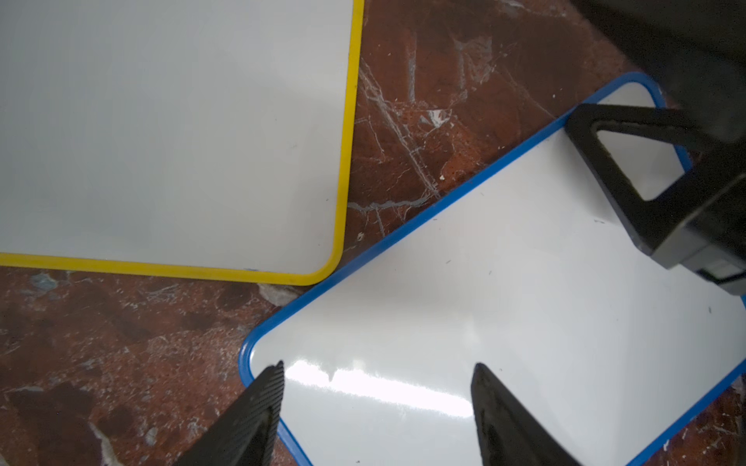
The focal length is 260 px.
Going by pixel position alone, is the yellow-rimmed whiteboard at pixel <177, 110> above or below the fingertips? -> The yellow-rimmed whiteboard at pixel <177, 110> appears above the fingertips in the picture.
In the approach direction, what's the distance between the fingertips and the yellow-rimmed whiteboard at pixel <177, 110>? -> It's 8.0 cm.
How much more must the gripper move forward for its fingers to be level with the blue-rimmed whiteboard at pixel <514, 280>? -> Something like 6.9 cm.
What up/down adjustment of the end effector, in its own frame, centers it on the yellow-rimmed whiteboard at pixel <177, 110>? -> Move the gripper 8.0 cm up.
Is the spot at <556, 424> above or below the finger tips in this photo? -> In the photo, the spot at <556, 424> is below the finger tips.
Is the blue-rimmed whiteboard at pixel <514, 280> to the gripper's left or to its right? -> Right!
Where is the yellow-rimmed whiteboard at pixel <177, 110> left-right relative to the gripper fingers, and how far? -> Something like 9.7 cm to the left.
